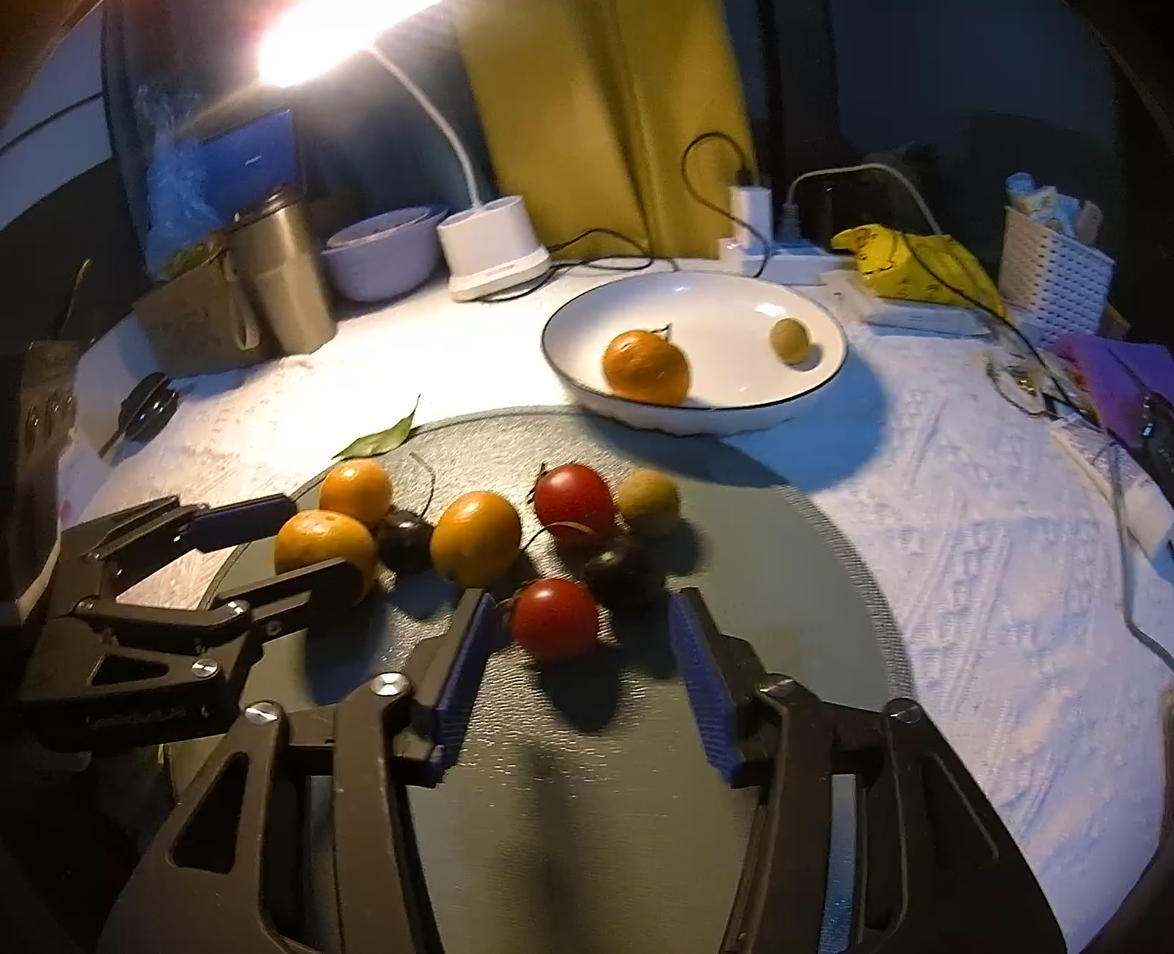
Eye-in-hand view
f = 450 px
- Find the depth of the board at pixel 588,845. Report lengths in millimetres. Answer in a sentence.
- The camera is separated from the board at pixel 588,845 by 97 millimetres.
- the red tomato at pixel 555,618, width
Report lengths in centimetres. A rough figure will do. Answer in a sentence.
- The red tomato at pixel 555,618 has a width of 3 centimetres.
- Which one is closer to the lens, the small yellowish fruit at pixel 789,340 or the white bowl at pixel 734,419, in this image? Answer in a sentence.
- The small yellowish fruit at pixel 789,340 and the white bowl at pixel 734,419 differ in depth, and the closer of them is the white bowl.
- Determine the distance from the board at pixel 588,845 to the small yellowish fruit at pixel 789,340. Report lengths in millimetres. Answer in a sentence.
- Measured in 3D, the distance from the board at pixel 588,845 to the small yellowish fruit at pixel 789,340 is 257 millimetres.
